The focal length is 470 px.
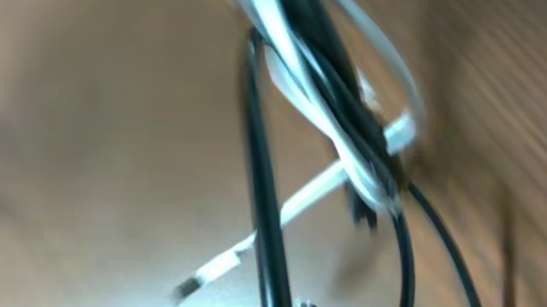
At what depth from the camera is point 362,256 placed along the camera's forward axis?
9.63 inches

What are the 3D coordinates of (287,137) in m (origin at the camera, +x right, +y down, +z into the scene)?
(0.008, -0.009, 0.286)

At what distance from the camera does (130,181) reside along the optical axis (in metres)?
0.316

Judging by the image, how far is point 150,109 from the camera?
1.090ft

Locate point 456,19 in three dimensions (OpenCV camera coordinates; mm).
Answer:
(105, -77, 278)

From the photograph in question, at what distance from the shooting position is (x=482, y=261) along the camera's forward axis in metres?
0.225

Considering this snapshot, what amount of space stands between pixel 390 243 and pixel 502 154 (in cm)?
7.2

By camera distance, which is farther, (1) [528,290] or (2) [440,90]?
(2) [440,90]

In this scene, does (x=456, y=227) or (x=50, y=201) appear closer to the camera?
(x=456, y=227)

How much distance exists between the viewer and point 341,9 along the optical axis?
0.308 meters

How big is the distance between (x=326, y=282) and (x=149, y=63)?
20.7cm

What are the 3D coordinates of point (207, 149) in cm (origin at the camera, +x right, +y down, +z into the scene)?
(-4.2, -0.2, 30.4)

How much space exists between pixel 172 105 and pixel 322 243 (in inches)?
5.72

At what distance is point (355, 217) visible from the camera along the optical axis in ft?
0.834

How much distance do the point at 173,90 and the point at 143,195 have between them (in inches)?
3.01

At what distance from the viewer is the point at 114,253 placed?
0.299 metres

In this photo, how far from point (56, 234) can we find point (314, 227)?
0.185 metres

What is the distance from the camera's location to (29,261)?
32.2 cm

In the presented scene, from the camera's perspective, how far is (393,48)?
0.284 meters

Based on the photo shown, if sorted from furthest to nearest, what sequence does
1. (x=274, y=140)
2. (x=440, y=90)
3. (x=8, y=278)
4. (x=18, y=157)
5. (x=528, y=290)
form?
(x=18, y=157) → (x=8, y=278) → (x=274, y=140) → (x=440, y=90) → (x=528, y=290)

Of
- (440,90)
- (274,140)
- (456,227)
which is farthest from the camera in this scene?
(274,140)

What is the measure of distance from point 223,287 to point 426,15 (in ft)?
0.653

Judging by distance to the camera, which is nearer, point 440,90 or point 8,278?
point 440,90
